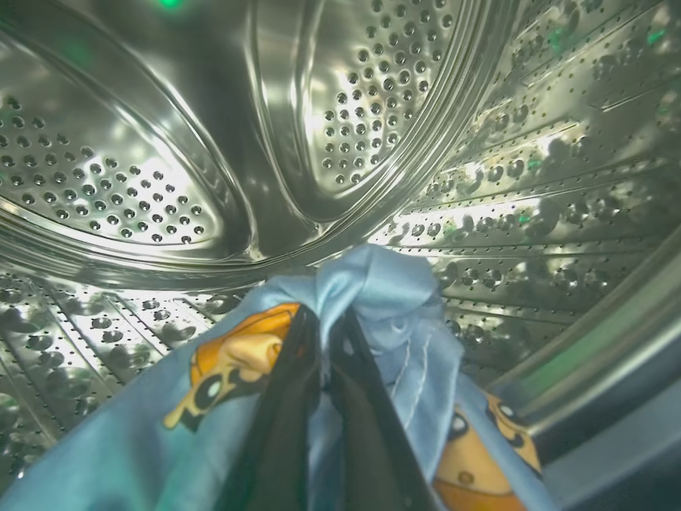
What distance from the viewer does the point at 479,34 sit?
0.834 feet

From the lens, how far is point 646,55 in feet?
0.587

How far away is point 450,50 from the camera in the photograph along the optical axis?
266 millimetres

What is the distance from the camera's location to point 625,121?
19.0 centimetres

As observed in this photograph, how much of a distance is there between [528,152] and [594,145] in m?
0.042

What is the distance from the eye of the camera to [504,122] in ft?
0.845

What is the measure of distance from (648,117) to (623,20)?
5.9 cm

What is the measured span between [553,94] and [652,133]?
0.224 feet

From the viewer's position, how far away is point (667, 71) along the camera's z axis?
0.171m

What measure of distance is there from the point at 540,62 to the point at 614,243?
0.438 ft

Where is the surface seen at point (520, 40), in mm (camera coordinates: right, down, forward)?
(129, -154, 242)

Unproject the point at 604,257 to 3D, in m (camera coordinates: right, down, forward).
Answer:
(0.145, 0.001, 0.191)

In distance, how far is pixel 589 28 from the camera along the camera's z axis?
202 millimetres

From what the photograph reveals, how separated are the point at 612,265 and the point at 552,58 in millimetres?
142

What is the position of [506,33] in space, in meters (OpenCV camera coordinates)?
(0.121, -0.162, 0.246)

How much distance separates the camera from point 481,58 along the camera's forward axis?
26.3cm

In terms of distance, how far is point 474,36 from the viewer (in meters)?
0.256
